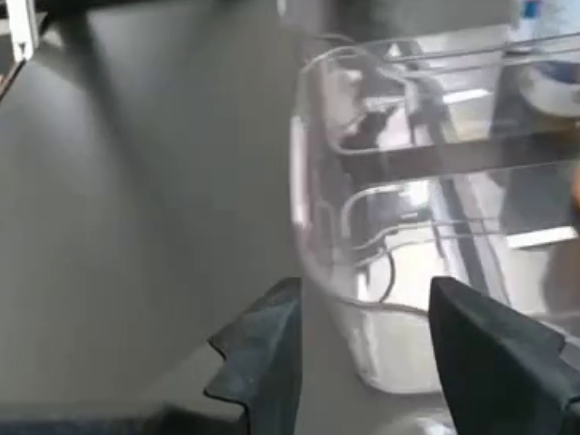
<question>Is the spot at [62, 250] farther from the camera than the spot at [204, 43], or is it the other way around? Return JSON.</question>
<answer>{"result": "spot at [204, 43]"}</answer>
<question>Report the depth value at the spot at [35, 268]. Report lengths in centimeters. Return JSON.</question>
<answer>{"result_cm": 36.8}</answer>
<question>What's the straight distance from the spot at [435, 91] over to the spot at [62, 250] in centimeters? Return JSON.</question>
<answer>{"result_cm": 30.8}</answer>
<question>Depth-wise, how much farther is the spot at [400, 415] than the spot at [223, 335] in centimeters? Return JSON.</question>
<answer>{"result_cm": 18.2}</answer>
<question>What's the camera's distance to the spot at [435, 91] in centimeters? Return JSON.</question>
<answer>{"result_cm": 41.6}</answer>
